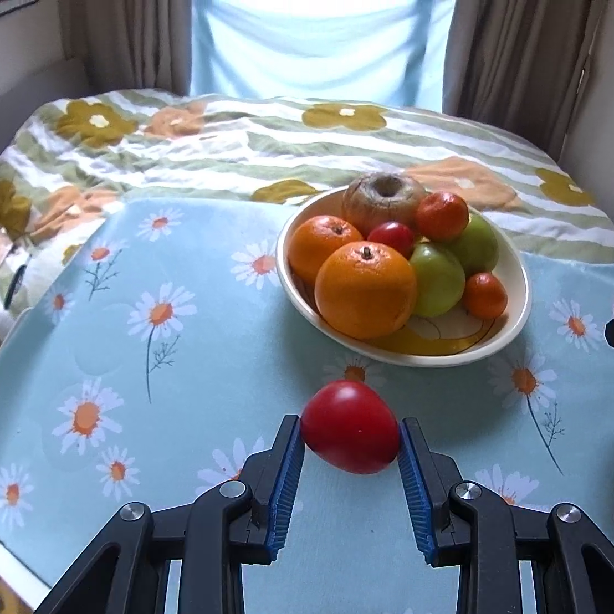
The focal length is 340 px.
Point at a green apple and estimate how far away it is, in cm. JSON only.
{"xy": [438, 269], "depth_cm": 21.5}
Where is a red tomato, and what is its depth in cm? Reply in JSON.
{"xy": [348, 426], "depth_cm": 10.3}
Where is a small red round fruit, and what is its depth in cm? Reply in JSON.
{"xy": [392, 234], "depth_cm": 22.0}
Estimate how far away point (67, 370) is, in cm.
20.4
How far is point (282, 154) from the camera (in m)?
0.763
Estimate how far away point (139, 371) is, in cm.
21.2
